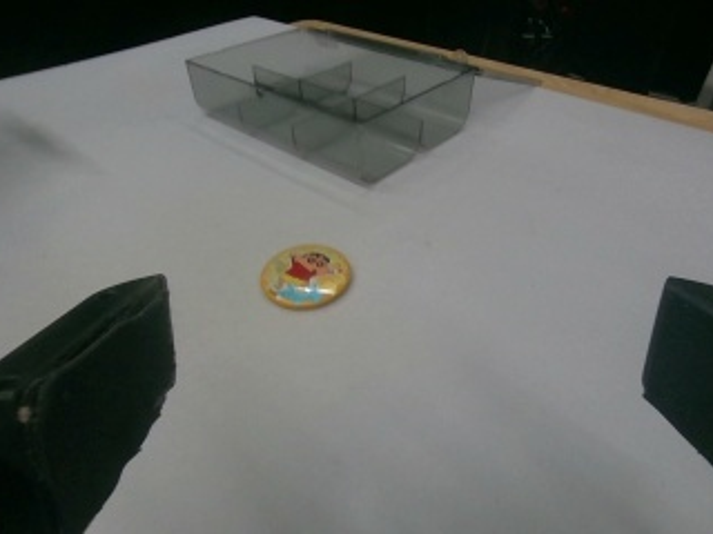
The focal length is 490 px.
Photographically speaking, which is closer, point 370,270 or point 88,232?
point 370,270

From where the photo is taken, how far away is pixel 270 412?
185mm

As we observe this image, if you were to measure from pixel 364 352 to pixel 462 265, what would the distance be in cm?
7.5

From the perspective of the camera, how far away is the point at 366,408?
185 millimetres

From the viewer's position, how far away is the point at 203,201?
0.30 metres

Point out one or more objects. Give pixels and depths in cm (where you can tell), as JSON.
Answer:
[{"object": "box", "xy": [333, 99]}, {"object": "badge", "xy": [304, 274], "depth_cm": 23.6}]

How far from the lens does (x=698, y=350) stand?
0.08 meters

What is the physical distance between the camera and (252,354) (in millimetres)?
206

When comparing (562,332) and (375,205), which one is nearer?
(562,332)

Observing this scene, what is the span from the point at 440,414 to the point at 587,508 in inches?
2.19

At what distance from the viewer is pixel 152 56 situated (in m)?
0.52

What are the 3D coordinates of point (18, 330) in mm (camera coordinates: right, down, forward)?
(-154, 29, 220)

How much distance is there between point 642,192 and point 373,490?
24.9 centimetres

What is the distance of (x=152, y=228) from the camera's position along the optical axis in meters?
0.28

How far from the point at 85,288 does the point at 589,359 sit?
237mm

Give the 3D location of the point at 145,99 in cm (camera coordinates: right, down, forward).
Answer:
(-18.8, -15.0, 43.1)

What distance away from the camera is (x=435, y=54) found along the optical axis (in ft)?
1.19

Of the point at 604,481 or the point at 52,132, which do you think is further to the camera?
the point at 52,132
